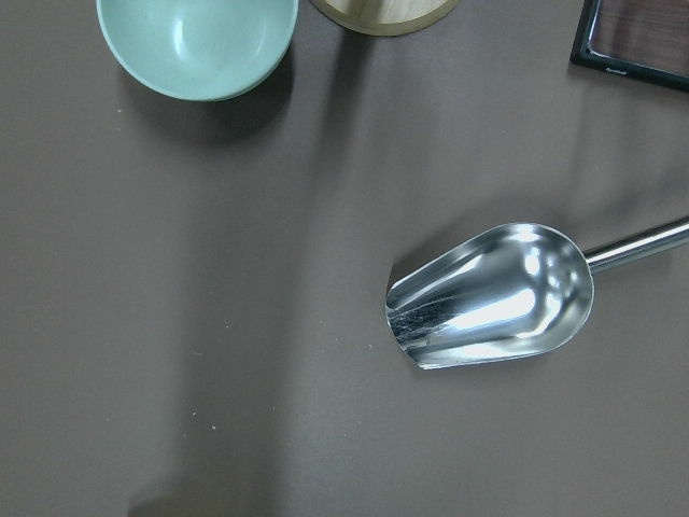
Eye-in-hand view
From this vantage point, how far off is pixel [50, 122]?
Options: 0.39 m | 0.24 m | 0.15 m
0.39 m
what's the real distance pixel [566, 61] to pixel [165, 313]
Options: 0.65 m | 0.37 m
0.37 m
Give me the range from the camera to pixel [187, 165].
Options: 0.39 m | 0.19 m | 0.80 m
0.39 m
Can you tell how far pixel [225, 173] is from the camera?
Options: 0.58 m | 0.39 m
0.39 m
Estimate the camera's range to pixel [176, 75].
Options: 0.25 m | 0.36 m
0.36 m
camera to pixel [566, 61] distance pls
Options: 0.12 m | 0.38 m | 0.22 m
0.38 m
Find the depth of pixel [165, 313].
Options: 0.39 m | 0.72 m
0.39 m
